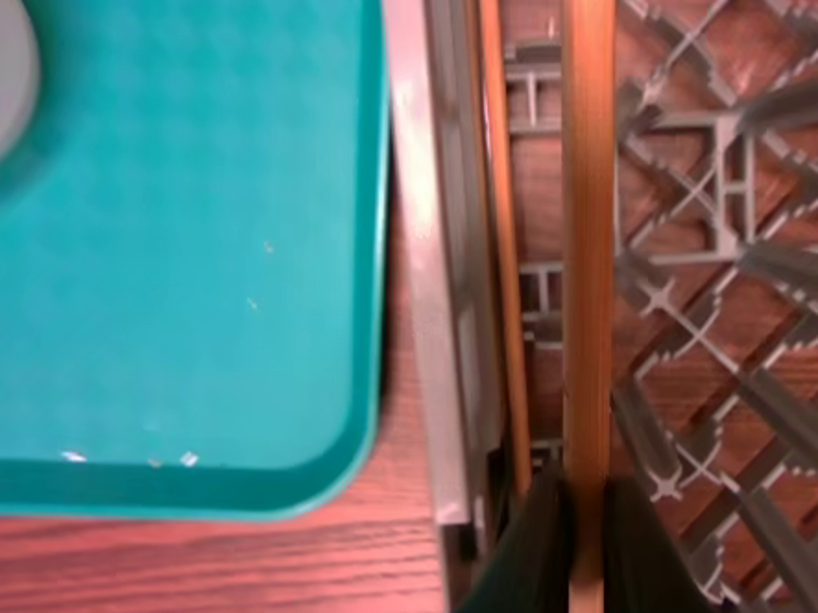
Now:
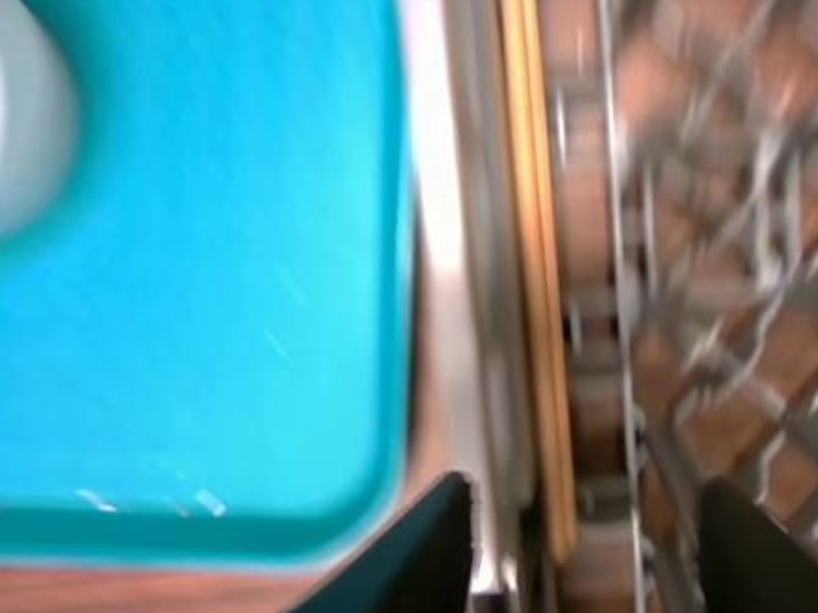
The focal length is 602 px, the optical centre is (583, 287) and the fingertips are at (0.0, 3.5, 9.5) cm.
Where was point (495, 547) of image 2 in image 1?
[465, 486]
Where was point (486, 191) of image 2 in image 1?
[459, 153]
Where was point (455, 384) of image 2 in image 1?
[427, 331]
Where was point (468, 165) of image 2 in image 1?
[442, 132]
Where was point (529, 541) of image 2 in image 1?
[496, 482]
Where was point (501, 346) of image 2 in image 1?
[472, 300]
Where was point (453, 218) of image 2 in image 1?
[428, 176]
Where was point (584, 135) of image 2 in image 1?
[552, 111]
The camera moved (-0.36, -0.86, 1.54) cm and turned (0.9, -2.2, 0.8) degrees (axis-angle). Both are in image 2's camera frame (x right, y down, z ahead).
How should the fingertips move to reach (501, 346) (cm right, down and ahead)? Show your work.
In image 1: (472, 300)
Lens distortion: small
With the camera's turn undone = (472, 300) rotated by (-0.9, 2.2, -0.8) degrees = (496, 311)
Disparity in y = 311 - 346 = -35 px
Pixels from centre = 311 - 287 = 24 px
Depth = (focal length * move down - pixels from centre * move ahead) / disparity = (602 * (-0.86) - 24 * 1.54) / (-35) = (-517.72 - 36.96) / (-35) = -554.68 / (-35) = 15.8 cm
Right of the camera = (x - centre x) * depth / focal length = (501 - 583) * 15.8 / 602 = -2.2 cm
Down from the camera = (y - centre y) * depth / focal length = (346 - 287) * 15.8 / 602 = 1.5 cm
From the fingertips = (right, down, depth) - fingertips = (-2.2, 1.5, 15.8) - (0.0, 3.5, 9.5) = (-2.2, -2.0, 6.3) cm
Would the fingertips close on that exact spot? no
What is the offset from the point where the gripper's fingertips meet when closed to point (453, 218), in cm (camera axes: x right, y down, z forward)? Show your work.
In image 1: (428, 176)
Lens distortion: small
With the camera's turn undone = (428, 176) rotated by (-0.9, 2.2, -0.8) degrees = (451, 189)
Disparity in y = 189 - 218 = -29 px
Pixels from centre = 189 - 287 = -98 px
Depth = (focal length * move down - pixels from centre * move ahead) / disparity = (602 * (-0.86) - (-98) * 1.54) / (-29) = (-517.72 - (-150.92)) / (-29) = -366.8 / (-29) = 12.6 cm
Right of the camera = (x - centre x) * depth / focal length = (453 - 583) * 12.6 / 602 = -2.7 cm
Down from the camera = (y - centre y) * depth / focal length = (218 - 287) * 12.6 / 602 = -1.4 cm
From the fingertips = (right, down, depth) - fingertips = (-2.7, -1.4, 12.6) - (0.0, 3.5, 9.5) = (-2.7, -4.9, 3.1) cm
Would the fingertips close on that exact spot? no
